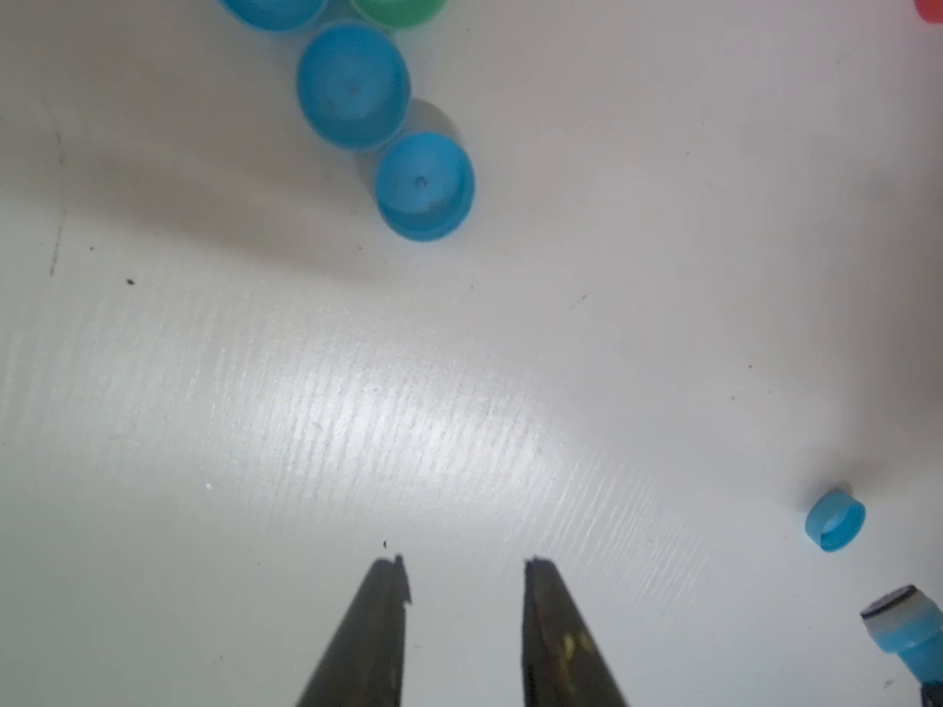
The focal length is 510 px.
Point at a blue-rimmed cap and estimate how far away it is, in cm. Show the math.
Position in the image: (836, 516)
Endpoints: (815, 541), (856, 500)
Size in pixels = √((856 − 815)² + (541 − 500)²) = 58 px
Actual size ≈ 2.5 cm
Distance from the camera = focal length × actual size ÷ size in pixels = 510 × 2.5 ÷ 58 = 22.0 cm
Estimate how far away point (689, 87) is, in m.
0.149
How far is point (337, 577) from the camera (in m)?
0.169
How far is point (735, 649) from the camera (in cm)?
25.2
